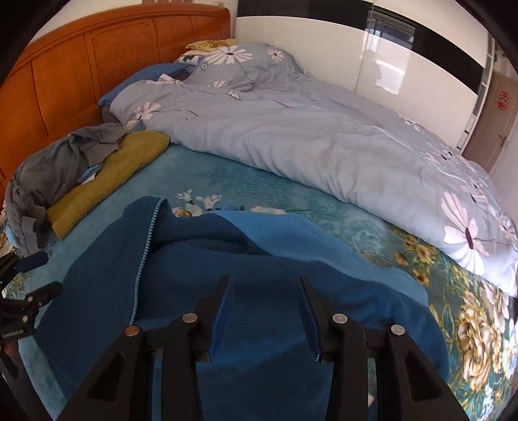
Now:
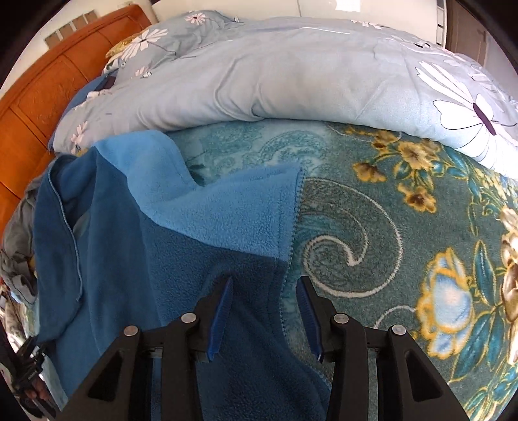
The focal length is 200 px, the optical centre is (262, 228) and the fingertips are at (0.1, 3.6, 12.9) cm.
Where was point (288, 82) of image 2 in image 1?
[374, 188]
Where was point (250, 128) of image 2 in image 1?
[341, 206]
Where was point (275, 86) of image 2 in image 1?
[367, 187]
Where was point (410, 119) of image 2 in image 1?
[428, 233]
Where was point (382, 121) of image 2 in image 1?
[414, 230]
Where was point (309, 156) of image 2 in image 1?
[375, 240]
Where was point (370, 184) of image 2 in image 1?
[401, 265]
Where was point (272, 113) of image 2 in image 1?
[359, 204]
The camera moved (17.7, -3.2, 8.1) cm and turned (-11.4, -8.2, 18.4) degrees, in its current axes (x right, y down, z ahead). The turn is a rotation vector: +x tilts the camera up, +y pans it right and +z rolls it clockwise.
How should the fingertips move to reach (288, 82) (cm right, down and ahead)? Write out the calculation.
Same point in image 1: (374, 188)
Lens distortion: too large to triangulate
Depth by eye ≈ 18.5 cm
Right of the camera ≈ 3.0 cm
Down from the camera ≈ -17.0 cm
Offset = (right, down, depth) - fingertips = (3.0, -17.0, 18.5) - (0.1, 3.6, 12.9) = (2.9, -20.6, 5.6) cm
Between the fingers? no
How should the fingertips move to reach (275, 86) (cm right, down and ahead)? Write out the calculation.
Same point in image 1: (367, 187)
Lens distortion: too large to triangulate
Depth by eye ≈ 19.0 cm
Right of the camera ≈ 1.5 cm
Down from the camera ≈ -16.7 cm
Offset = (right, down, depth) - fingertips = (1.5, -16.7, 19.0) - (0.1, 3.6, 12.9) = (1.4, -20.3, 6.1) cm
Between the fingers? no
